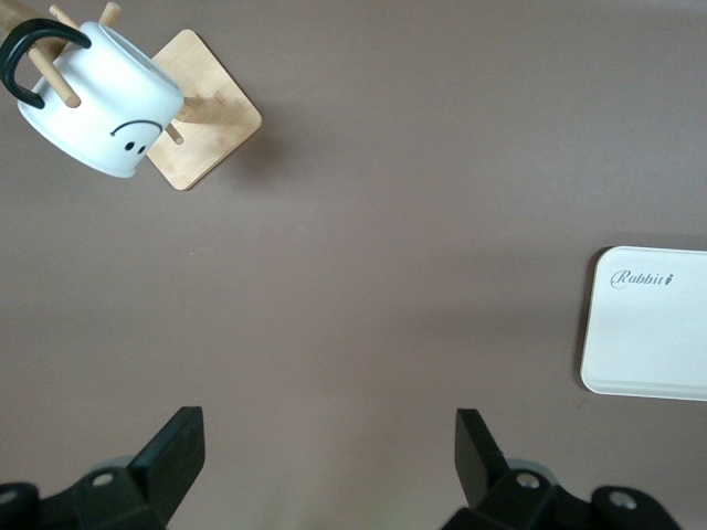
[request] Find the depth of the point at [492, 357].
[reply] Approx. 63.7 centimetres.
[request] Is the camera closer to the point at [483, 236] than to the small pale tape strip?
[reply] This image doesn't seem to have a small pale tape strip in it.
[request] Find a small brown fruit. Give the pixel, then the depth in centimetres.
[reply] I don't see a small brown fruit.
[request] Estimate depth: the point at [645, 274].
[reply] Approx. 61.0 centimetres.
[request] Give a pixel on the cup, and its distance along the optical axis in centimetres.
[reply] [105, 105], 32.2 centimetres
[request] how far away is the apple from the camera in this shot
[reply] The camera can't see the apple from here.
